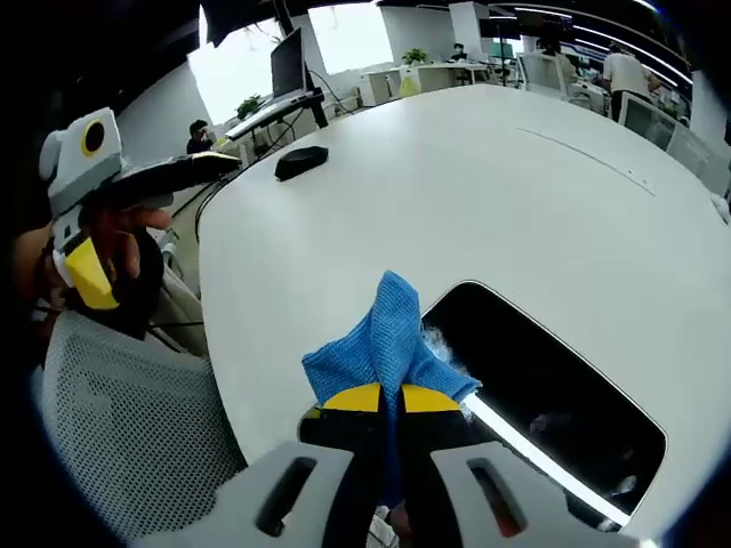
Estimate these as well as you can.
Q1. Estimate, in the real 3D scene, the distance from point <482, 457> to the cloth located at <391, 339>. Use inches. Tell me briefly.
A1. Straight line: 2.6 inches.

Q2. I want the one farther from the camera, the table located at <480, 194> or point <394, 113>. Answer in a sentence.
A2. Point <394, 113> sits farther back.

